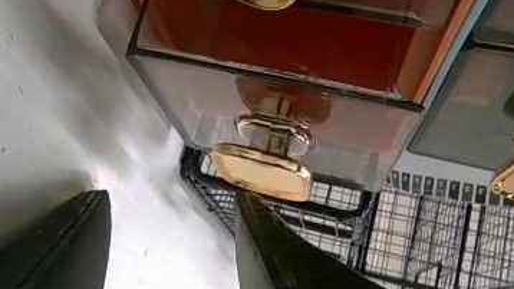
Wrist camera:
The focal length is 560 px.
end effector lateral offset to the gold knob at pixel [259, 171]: Right: 25 mm
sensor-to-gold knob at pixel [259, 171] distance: 153 mm
